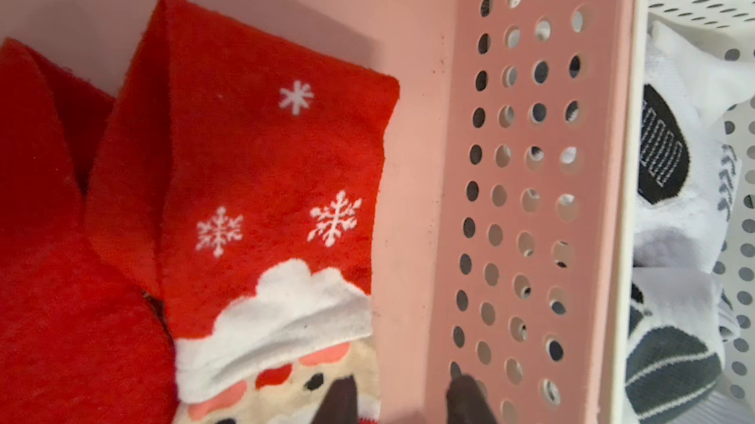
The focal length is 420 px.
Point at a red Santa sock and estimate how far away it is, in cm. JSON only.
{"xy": [264, 218], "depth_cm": 14.2}
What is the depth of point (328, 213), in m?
0.157
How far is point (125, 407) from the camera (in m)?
0.130
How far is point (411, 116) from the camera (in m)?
0.186
